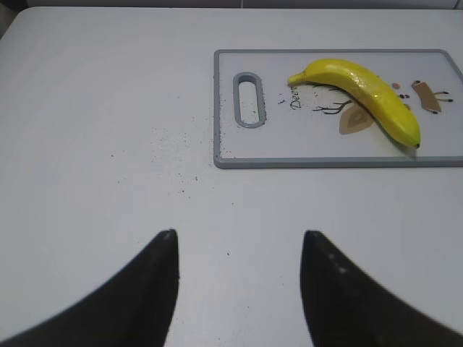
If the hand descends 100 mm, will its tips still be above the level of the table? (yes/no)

Yes.

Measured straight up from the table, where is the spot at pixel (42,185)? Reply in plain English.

Measured up from the table, the spot at pixel (42,185) is at 0 mm.

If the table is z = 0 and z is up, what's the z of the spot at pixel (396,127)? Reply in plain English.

Measured up from the table, the spot at pixel (396,127) is at 26 mm.

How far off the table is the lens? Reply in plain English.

The camera is 330 mm above the table.

